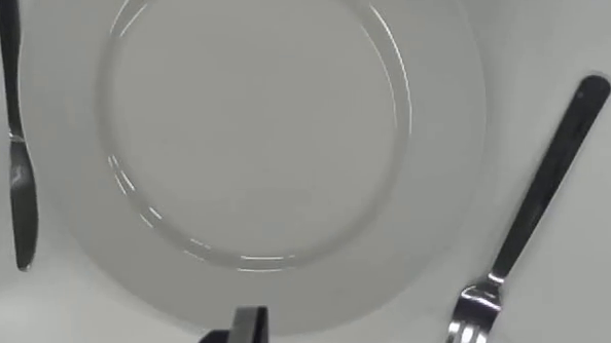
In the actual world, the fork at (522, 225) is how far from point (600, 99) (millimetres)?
78 millimetres.
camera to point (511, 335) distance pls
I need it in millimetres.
409 millimetres.
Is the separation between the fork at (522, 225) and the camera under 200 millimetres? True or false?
False.
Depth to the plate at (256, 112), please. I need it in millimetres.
399 millimetres.
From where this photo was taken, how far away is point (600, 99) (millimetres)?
366 millimetres.
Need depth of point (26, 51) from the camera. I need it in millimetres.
394 millimetres.
